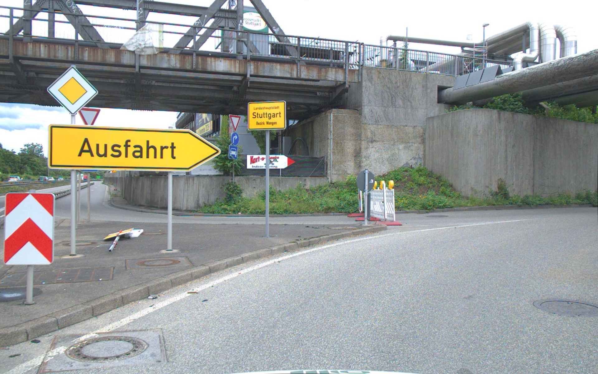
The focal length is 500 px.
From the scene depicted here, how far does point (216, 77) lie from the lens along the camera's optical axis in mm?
25003

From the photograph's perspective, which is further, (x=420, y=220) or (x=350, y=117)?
(x=350, y=117)

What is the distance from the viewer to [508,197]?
75.7 feet

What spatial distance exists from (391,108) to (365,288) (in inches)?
784

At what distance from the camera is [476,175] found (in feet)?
76.1

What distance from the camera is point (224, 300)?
655cm

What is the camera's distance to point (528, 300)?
6601 mm

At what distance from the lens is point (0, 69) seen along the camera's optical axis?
22.5 m

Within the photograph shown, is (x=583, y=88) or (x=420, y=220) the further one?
(x=583, y=88)

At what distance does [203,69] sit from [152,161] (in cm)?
1494

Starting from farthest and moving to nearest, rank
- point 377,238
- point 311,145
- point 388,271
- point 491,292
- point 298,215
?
point 311,145
point 298,215
point 377,238
point 388,271
point 491,292

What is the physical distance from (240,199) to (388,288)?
16.7 metres

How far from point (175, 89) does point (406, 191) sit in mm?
12434

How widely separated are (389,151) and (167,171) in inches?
713

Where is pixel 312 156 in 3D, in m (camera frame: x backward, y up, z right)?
(-24.95, 1.29, 0.45)

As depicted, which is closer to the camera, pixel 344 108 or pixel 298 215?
pixel 298 215

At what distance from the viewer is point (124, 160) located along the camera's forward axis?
9.17 metres

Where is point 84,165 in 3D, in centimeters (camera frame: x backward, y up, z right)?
(-895, 31, -391)

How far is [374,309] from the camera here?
6.10m

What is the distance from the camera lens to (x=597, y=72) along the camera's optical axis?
63.4 ft

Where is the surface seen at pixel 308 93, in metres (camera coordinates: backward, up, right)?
(-29.50, 5.06, 0.27)

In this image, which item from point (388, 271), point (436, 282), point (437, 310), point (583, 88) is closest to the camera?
point (437, 310)

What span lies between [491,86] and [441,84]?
3.76 metres
